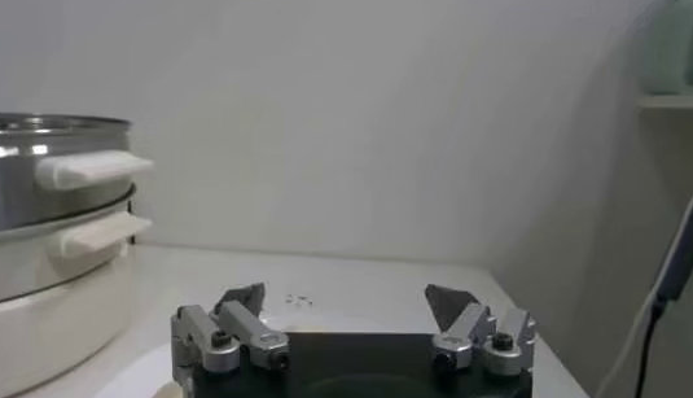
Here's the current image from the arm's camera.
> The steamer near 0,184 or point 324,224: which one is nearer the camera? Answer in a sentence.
In the depth comparison of the steamer near 0,184 and point 324,224, the closer one is the steamer near 0,184.
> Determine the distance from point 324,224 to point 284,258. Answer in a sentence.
Point 324,224 and point 284,258 sit about 9 centimetres from each other.
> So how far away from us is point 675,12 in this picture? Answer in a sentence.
The estimated depth of point 675,12 from the camera is 57 centimetres.
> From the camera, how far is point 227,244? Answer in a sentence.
The photo places point 227,244 at a depth of 69 centimetres.
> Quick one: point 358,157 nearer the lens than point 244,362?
no
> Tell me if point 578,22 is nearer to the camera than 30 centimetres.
no
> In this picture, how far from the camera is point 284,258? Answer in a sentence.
The z-distance from the camera to point 284,258 is 69 centimetres.
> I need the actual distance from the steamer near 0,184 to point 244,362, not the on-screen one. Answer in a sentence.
The estimated distance from point 244,362 to the steamer near 0,184 is 26 centimetres.
